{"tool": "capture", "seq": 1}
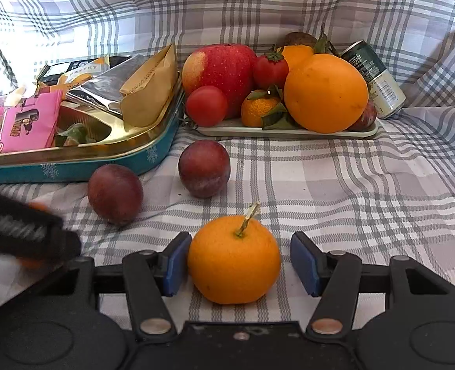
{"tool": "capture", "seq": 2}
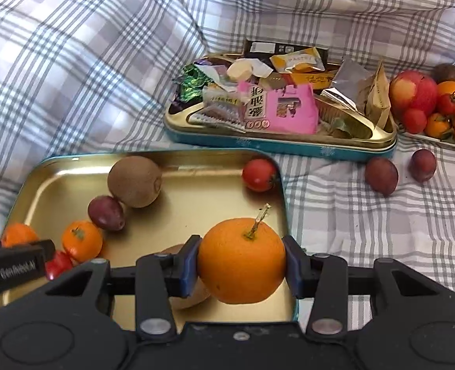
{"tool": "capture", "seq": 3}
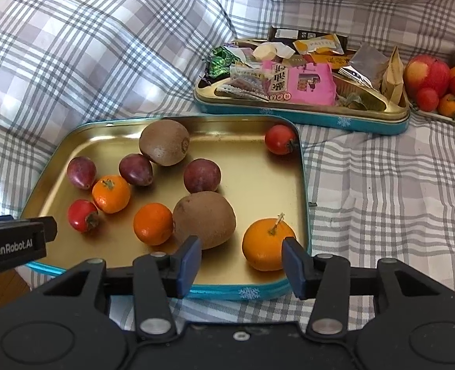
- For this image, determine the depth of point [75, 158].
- 32.0 centimetres.
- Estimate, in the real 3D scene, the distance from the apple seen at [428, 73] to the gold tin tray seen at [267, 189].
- 28.3 centimetres.
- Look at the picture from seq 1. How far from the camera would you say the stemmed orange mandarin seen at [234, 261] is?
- 11.0 centimetres.
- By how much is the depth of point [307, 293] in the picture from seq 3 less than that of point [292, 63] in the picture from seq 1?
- 14.6 centimetres.
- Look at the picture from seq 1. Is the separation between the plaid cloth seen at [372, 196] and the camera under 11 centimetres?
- No.
